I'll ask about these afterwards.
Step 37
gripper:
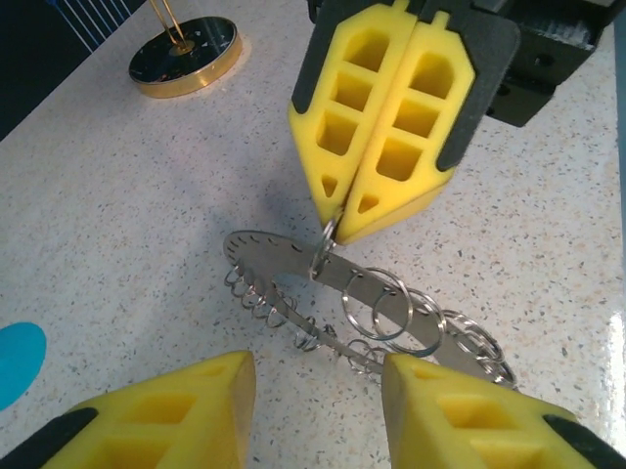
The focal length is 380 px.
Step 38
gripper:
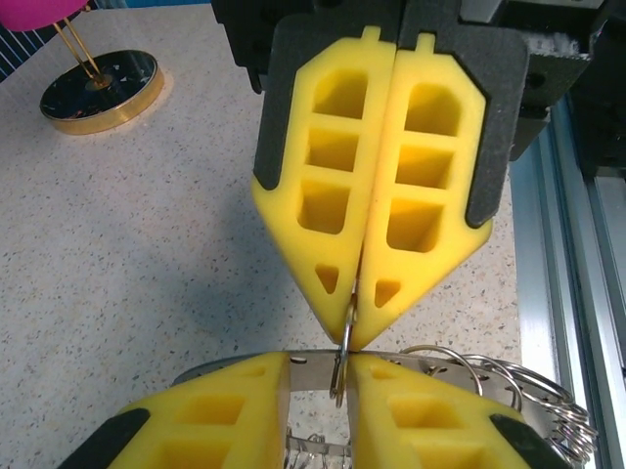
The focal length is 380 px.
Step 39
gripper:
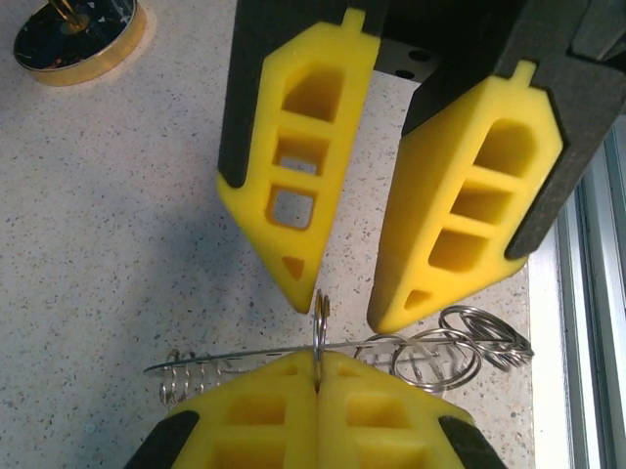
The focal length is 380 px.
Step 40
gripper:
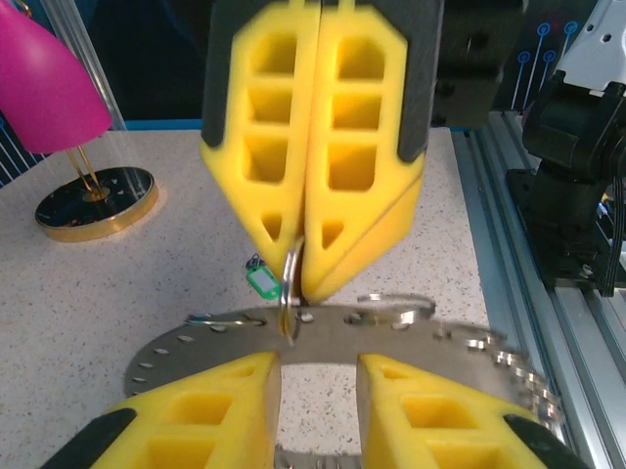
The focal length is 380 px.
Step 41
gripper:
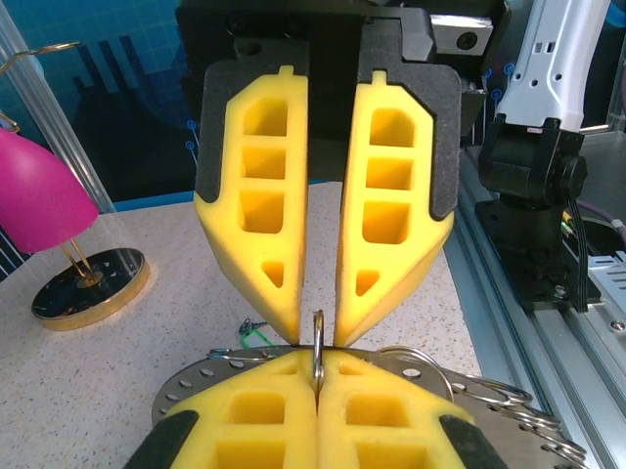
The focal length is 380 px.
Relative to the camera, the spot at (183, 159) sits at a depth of seven hundred seventy-nine millimetres.
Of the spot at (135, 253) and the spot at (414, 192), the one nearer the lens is the spot at (414, 192).
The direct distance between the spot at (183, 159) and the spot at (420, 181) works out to seven hundred sixty-two millimetres.
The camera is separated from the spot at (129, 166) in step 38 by four hundred ten millimetres.
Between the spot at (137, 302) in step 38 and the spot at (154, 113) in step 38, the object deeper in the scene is the spot at (154, 113) in step 38.
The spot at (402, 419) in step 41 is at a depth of sixty-eight millimetres.
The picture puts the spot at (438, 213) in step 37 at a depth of two hundred ninety-two millimetres.
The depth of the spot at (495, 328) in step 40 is three hundred twenty-six millimetres.
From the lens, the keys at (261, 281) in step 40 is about three hundred eighty-eight millimetres away.
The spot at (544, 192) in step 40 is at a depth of three hundred eighty-five millimetres.
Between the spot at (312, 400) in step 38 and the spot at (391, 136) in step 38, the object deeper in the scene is the spot at (312, 400) in step 38.
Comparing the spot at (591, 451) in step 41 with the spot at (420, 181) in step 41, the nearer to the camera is the spot at (420, 181) in step 41.
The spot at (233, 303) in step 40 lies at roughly three hundred seventy millimetres from the camera.
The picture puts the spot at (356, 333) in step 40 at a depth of ninety millimetres.
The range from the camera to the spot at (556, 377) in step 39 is two hundred thirty-one millimetres.
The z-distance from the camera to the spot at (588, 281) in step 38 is two hundred sixty-two millimetres.
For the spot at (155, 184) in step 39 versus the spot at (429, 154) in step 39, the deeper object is the spot at (155, 184) in step 39.
